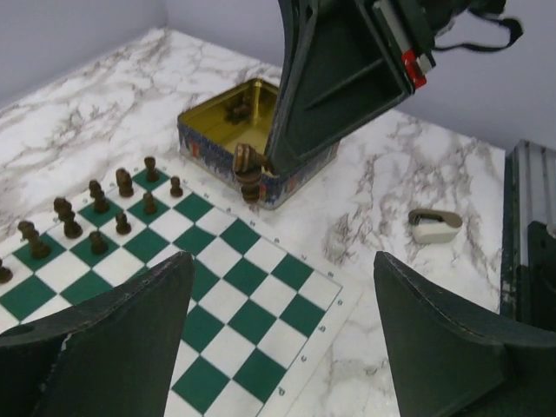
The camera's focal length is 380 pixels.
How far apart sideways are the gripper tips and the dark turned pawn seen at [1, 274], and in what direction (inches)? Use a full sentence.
The off-center distance of the dark turned pawn seen at [1, 274] from the gripper centerline is 10.9 inches left.
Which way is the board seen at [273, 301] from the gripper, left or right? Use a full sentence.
Compared with the jaws, the board seen at [273, 301] is off to the left.
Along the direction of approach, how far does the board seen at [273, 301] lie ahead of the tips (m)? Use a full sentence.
Ignoring sideways offset, the board seen at [273, 301] is ahead of the fingertips along the approach axis by 0.101 meters.
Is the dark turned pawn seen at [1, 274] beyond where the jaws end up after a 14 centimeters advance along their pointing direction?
No.
